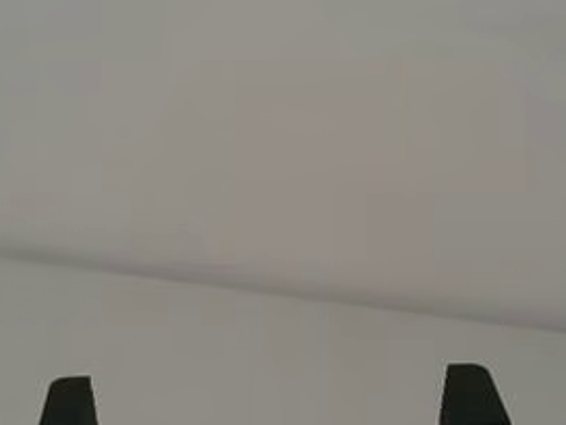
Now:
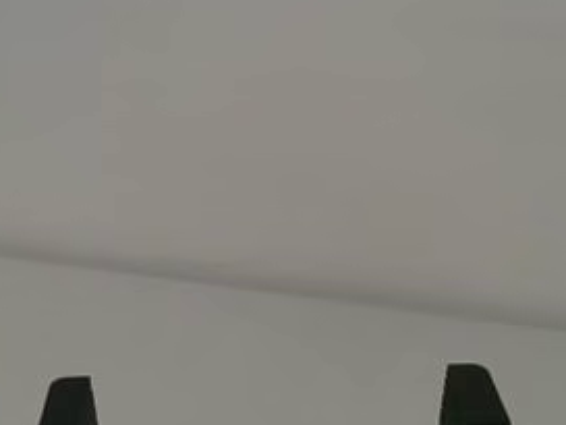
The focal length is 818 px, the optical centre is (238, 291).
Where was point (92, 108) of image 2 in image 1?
[91, 111]
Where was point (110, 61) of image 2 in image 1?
[110, 63]
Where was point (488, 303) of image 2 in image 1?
[486, 304]
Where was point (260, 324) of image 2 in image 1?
[259, 325]
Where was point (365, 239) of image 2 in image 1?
[364, 240]
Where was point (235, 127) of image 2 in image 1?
[234, 129]
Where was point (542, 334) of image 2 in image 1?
[540, 335]
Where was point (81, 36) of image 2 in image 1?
[81, 38]
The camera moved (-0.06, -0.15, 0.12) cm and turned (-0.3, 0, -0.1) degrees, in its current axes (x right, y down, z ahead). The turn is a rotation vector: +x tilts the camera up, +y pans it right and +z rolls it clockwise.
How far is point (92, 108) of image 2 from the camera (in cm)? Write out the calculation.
In image 1: (91, 111)
Lens distortion: small
With the camera's turn undone = (91, 111) rotated by (0.3, 0, 0.1) degrees = (91, 106)
Shift in y = 106 - 108 = -2 px, too small to triangulate
Depth by eye ≈ 47.1 cm
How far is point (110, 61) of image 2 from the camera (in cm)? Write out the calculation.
In image 1: (110, 63)
Lens distortion: small
With the camera's turn undone = (110, 63) rotated by (0.3, 0, 0.1) degrees = (110, 58)
Shift in y = 58 - 61 = -3 px, too small to triangulate
Depth by eye ≈ 45.3 cm
